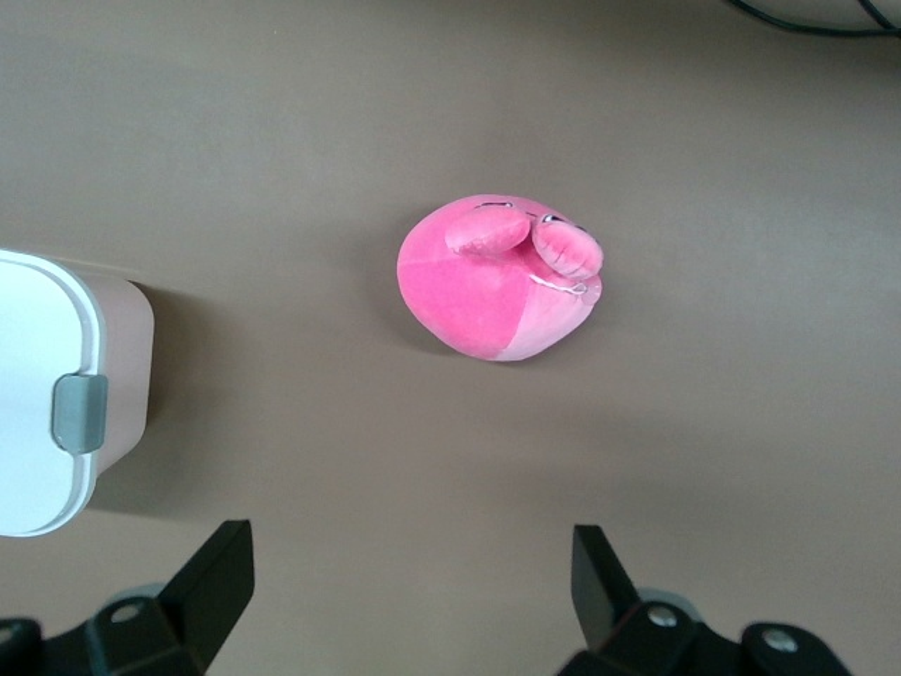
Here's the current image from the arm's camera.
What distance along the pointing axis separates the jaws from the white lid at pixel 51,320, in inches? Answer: Close to 10.6 in.
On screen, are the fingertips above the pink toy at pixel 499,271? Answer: No.
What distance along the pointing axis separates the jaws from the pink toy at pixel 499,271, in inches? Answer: Close to 10.8 in.
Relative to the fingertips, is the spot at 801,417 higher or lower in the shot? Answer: In the shot, the spot at 801,417 appears higher than the fingertips.
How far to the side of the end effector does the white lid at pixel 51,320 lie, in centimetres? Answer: I'd say 30.3 cm left.
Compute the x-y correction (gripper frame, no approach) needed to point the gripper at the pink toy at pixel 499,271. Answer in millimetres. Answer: The sideways and vertical offset from the gripper's axis to the pink toy at pixel 499,271 is 49 mm right and 83 mm up.
